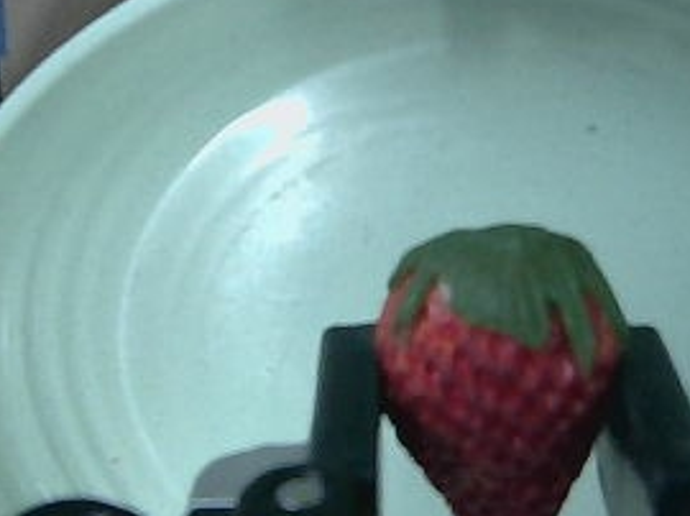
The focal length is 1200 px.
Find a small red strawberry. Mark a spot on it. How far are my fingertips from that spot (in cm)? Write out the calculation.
Where the fingertips would meet: at (495, 396), depth ≈ 15.9 cm
Small red strawberry: at (499, 338), depth ≈ 13.8 cm
Forward = object depth − fingertip depth = 13.8 − 15.9 = -2.1 cm
Right of the fingertips ≈ -0.1 cm
Down from the fingertips ≈ -1.2 cm
Distance = √(forward² + right² + down²) = √((-2.1)² + (-0.1)² + (-1.2)²) = 2.4 cm
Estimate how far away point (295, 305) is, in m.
0.21
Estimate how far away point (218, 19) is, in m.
0.17
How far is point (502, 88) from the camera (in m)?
0.19
